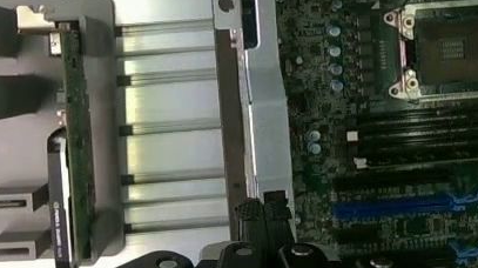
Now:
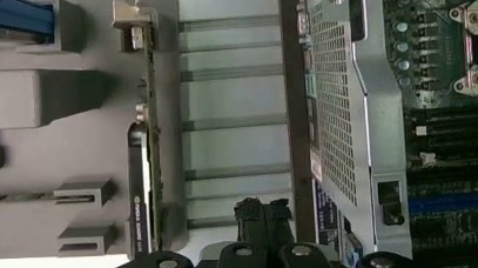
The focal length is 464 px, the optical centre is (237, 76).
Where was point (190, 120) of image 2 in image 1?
[128, 125]
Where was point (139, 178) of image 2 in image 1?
[58, 184]
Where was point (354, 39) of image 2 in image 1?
[246, 46]
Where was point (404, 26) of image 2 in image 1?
[337, 30]
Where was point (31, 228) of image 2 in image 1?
out of view
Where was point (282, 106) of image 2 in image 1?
[218, 110]
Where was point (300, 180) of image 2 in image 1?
[233, 185]
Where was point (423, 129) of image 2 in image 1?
[354, 135]
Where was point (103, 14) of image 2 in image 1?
hidden
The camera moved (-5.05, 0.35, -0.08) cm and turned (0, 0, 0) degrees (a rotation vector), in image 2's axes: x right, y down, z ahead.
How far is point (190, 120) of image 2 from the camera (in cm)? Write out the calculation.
Same point in image 1: (128, 125)
Lens distortion: small
Without the rotation = (128, 125) rotated by (0, 0, 0) degrees = (128, 125)
Parallax in x = 128 - 190 = -62 px
Pixels from centre = 128 - 237 = -109 px
Depth = (focal length * move right - pixels from centre * move ahead) / parallax = (464 * (-5.05) - (-109) * (-0.08)) / (-62) = (-2343.2 - 8.72) / (-62) = -2351.92 / (-62) = 37.9 cm
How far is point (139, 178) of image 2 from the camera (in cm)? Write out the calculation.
Same point in image 1: (58, 184)
Lens distortion: small
Without the rotation = (58, 184) rotated by (0, 0, 0) degrees = (58, 184)
Parallax in x = 58 - 139 = -81 px
Pixels from centre = 58 - 237 = -179 px
Depth = (focal length * move right - pixels from centre * move ahead) / parallax = (464 * (-5.05) - (-179) * (-0.08)) / (-81) = (-2343.2 - 14.32) / (-81) = -2357.52 / (-81) = 29.1 cm
